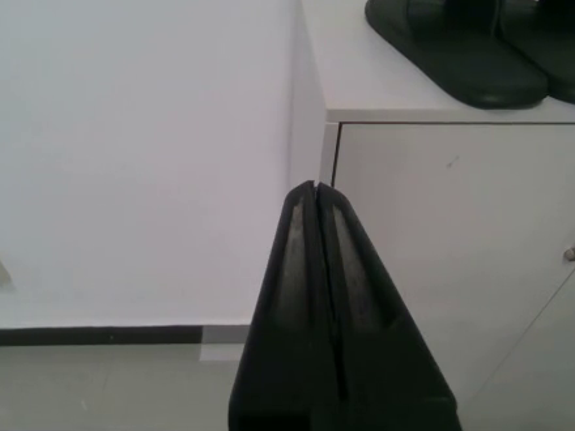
Estimate how far from the lens the point at (x=68, y=423) is. Answer in a sentence. -> The estimated depth of the point at (x=68, y=423) from the camera is 734 millimeters.
does the camera sit more than 370 millimeters from the point at (x=391, y=129)
Return a boolean. -> false
Which is farther from the spot the photo was taken from, the point at (x=45, y=22) or the point at (x=540, y=154)? Answer in a sentence. -> Of the point at (x=45, y=22) and the point at (x=540, y=154), the camera is farther from the point at (x=45, y=22).
From where this photo was taken, how far away is the point at (x=502, y=150)? Answer in a sentence. -> In camera coordinates, the point at (x=502, y=150) has a depth of 271 millimeters.
camera to the point at (x=326, y=146) distance pls
Answer in a sentence. -> The picture puts the point at (x=326, y=146) at a depth of 255 millimeters.
Depth estimate for the point at (x=571, y=131), please. Answer in a sentence. -> Along the camera's viewing axis, the point at (x=571, y=131) is 265 millimeters out.
